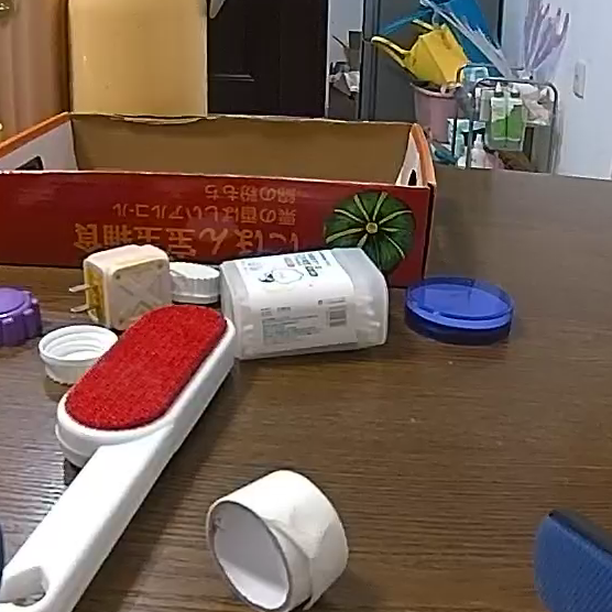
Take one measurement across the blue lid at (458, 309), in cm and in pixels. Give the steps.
True size ≈ 6.6 cm
Edge pixels: (405, 307), (513, 313)
Apparent size = √((513 − 405)² + (313 − 307)²) = 108 px
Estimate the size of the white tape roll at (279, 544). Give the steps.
True size ≈ 4.4 cm
Edge pixels: (248, 485), (313, 602)
Apparent size = √((313 − 248)² + (602 − 485)²) = 134 px
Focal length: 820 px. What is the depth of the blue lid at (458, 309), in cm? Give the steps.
Depth = focal length × true size ÷ apparent size = 820 × 6.6 ÷ 108 = 50.1 cm
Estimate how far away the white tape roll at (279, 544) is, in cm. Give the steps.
Depth = focal length × true size ÷ apparent size = 820 × 4.4 ÷ 134 = 26.9 cm
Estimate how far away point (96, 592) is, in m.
0.274
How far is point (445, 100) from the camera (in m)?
2.685
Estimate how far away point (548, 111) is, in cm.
216.3
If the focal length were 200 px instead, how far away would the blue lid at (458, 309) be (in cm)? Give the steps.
Depth = focal length × true size ÷ apparent size = 200 × 6.6 ÷ 108 = 12.2 cm
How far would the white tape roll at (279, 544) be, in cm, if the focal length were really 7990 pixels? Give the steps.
Depth = focal length × true size ÷ apparent size = 7990 × 4.4 ÷ 134 = 262.4 cm
